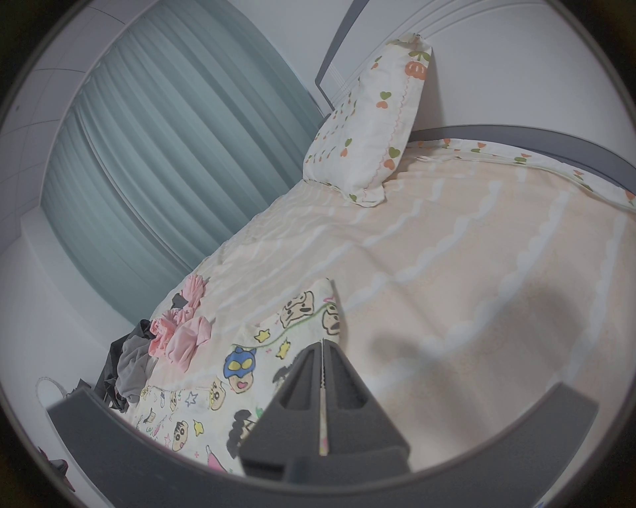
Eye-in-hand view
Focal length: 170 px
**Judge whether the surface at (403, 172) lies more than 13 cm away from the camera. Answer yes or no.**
yes

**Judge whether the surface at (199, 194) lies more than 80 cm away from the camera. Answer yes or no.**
yes

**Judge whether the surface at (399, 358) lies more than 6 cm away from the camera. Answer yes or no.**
yes

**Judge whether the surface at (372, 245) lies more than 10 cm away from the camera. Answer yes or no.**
yes

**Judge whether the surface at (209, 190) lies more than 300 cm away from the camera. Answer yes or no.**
no

